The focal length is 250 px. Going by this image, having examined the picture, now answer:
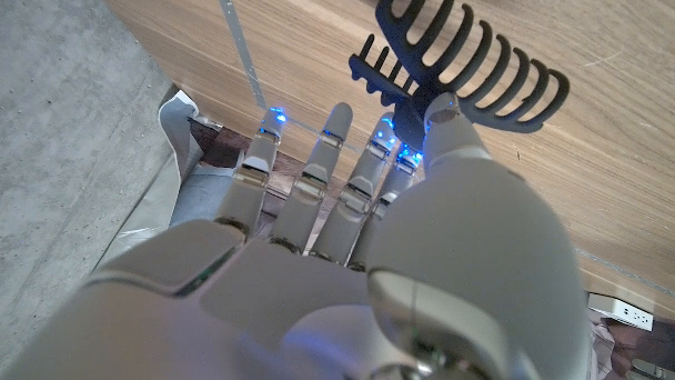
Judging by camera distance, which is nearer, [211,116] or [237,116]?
[237,116]

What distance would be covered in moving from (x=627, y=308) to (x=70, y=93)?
4.562 feet

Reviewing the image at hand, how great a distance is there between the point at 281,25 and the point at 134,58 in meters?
0.37

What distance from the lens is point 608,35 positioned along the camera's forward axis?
6.16 inches

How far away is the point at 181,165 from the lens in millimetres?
599

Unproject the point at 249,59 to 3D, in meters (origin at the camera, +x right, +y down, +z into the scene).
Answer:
(-0.122, -0.168, 0.352)

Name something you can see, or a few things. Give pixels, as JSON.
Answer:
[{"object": "clip", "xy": [472, 67]}]

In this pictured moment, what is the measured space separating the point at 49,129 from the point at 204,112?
31.4cm

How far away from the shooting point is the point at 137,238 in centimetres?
57.7

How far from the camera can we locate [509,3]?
164 mm

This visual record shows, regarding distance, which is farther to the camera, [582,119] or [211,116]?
[211,116]

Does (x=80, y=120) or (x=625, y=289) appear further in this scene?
(x=625, y=289)

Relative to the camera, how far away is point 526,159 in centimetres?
30.2

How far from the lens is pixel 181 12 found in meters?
0.32

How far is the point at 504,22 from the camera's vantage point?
176 millimetres

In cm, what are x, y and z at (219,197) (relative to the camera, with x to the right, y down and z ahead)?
(-30.8, 1.8, 65.1)

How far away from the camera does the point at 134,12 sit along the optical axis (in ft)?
1.19

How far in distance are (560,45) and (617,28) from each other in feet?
0.09
